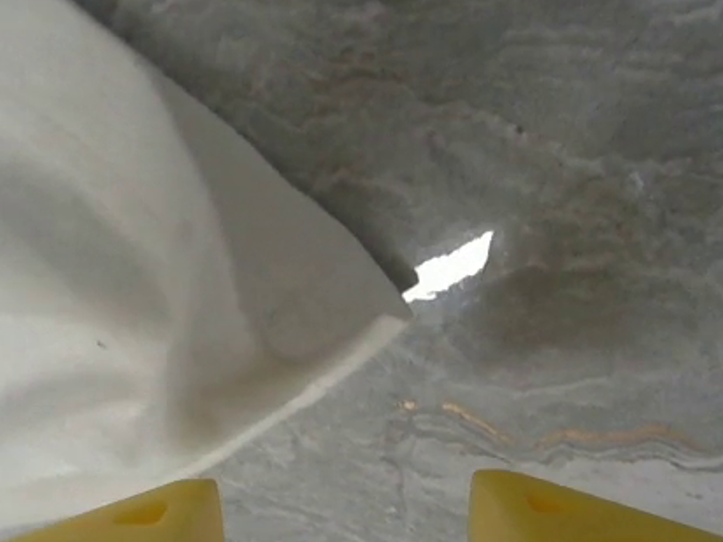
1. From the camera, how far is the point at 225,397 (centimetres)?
Roughly 11.4 cm from the viewpoint.
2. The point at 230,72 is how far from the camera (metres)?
About 0.089 m.
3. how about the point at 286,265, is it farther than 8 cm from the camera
Yes
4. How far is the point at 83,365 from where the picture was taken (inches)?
Estimated at 4.6 in.
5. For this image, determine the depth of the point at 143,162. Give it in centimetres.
Estimated at 9.6 cm.
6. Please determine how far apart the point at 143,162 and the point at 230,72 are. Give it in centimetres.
The distance is about 1.9 cm.
